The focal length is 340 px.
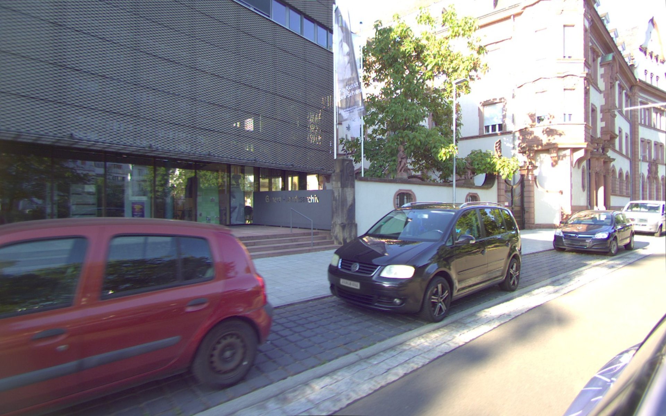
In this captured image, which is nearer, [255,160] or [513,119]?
[255,160]

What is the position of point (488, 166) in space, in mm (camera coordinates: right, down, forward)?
(8409, -1894, 18099)

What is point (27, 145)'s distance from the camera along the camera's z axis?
10161 millimetres

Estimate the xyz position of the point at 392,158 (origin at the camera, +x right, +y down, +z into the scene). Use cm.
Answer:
(300, -203, 1604)

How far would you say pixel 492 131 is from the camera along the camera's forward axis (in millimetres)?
25752

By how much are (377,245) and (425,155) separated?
1405 cm

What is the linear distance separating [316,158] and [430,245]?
45.6ft

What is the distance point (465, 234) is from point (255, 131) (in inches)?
472

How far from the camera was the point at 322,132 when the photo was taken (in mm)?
18670

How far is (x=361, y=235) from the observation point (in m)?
5.67

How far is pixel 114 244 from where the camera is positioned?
2.60 m

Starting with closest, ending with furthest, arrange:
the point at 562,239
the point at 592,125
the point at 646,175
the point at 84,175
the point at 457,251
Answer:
the point at 457,251
the point at 562,239
the point at 84,175
the point at 592,125
the point at 646,175

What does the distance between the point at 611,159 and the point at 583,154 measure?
304 inches

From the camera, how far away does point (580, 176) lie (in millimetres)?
23748

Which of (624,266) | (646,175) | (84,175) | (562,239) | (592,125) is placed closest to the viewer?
(624,266)

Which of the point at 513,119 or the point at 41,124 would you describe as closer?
the point at 41,124

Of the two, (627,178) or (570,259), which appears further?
(627,178)

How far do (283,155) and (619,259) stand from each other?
516 inches

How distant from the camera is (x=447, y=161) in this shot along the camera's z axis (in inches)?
704

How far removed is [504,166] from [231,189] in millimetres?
13503

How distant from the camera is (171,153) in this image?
11.9 m

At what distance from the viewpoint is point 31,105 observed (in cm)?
956

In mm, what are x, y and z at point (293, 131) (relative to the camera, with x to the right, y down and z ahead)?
(-1726, -3418, 16984)
